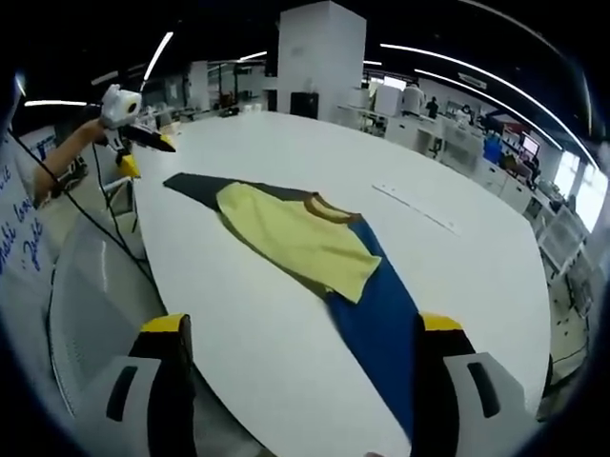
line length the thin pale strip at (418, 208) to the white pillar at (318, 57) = 2.951 m
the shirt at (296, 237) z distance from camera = 0.369 m
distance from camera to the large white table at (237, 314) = 0.254 m
